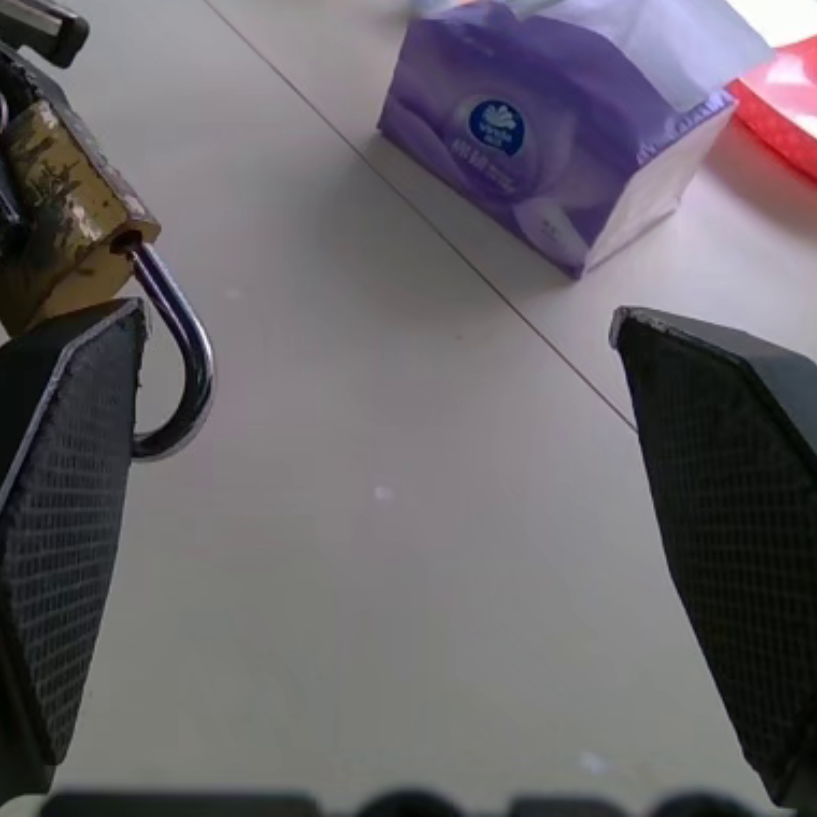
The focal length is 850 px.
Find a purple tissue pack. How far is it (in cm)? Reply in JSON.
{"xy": [523, 108], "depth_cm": 33.7}
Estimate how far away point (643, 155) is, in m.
0.314
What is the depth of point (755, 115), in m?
0.465
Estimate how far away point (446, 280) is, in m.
0.354
